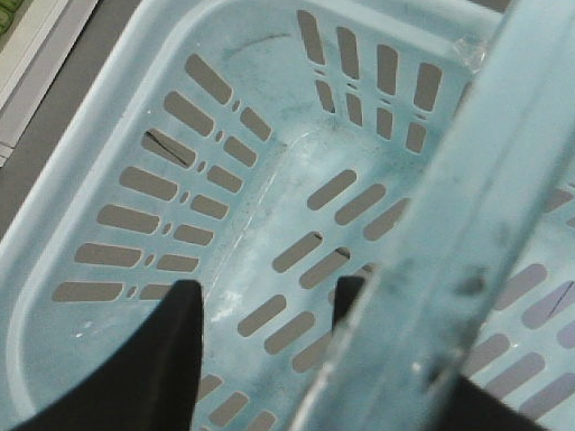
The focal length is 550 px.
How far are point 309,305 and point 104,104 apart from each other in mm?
166

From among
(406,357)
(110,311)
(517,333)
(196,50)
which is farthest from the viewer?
(517,333)

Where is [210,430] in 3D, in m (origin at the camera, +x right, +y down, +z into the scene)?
(-0.039, 0.106, 0.284)

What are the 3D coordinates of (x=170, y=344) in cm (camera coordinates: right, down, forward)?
(-1.5, 1.7, 7.3)

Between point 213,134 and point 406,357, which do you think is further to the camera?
point 213,134

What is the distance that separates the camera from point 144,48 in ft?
0.650

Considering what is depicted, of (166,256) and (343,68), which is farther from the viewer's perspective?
(166,256)

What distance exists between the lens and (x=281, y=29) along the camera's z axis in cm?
21.6

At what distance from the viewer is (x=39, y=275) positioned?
21.1cm

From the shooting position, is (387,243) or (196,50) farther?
(387,243)

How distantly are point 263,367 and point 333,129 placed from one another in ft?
0.454

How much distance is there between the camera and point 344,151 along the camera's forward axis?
0.314 meters

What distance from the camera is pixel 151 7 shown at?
0.192 m

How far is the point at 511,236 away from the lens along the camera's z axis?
7.4cm

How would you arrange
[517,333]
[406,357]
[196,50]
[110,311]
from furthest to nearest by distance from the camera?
1. [517,333]
2. [110,311]
3. [196,50]
4. [406,357]

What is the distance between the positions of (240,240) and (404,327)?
0.253 m

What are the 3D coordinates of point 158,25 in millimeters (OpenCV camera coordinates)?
(-47, -69, 197)

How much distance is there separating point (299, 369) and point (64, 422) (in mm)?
248

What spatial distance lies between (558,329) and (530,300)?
0.018 metres

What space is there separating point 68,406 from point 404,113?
206mm

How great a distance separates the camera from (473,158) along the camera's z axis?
0.075 metres

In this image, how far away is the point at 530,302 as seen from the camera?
29.4cm

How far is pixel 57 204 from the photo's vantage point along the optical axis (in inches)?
8.12
